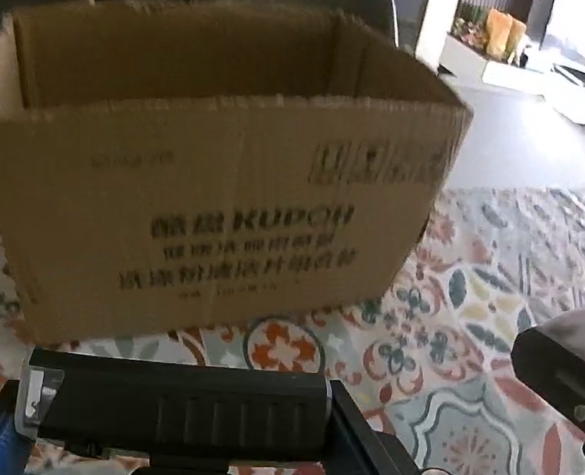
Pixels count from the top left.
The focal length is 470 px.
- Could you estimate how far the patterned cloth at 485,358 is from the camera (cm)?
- 31.2 centimetres
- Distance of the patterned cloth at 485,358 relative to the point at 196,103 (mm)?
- 262 millimetres
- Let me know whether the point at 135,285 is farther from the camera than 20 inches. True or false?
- false
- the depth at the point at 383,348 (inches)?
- 11.7 inches
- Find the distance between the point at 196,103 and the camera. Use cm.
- 16.8 centimetres
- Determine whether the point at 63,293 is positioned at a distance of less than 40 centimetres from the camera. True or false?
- true
